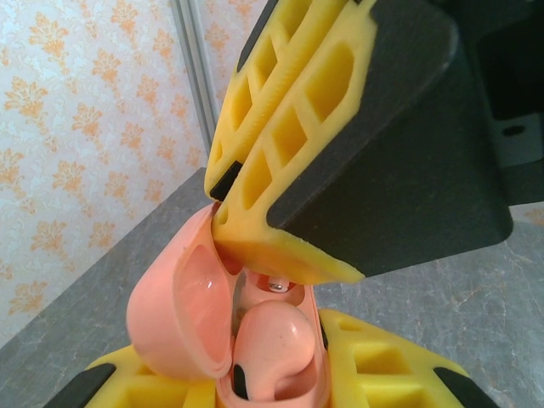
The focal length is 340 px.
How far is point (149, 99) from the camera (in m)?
0.639
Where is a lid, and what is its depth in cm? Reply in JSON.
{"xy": [180, 303], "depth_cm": 5.4}
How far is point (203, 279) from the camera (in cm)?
6.9
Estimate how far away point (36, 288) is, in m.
0.504
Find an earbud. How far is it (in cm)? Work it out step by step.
Pixel: (274, 346)
Opposite edges: (236, 342), (308, 363)
Span in the image = √((308 - 236)² + (363 - 342)²) = 75 px
Actual span ≈ 1.4 cm
Distance = focal length · actual span / span in the image = 340 · 1.4 / 75 = 6.3 cm
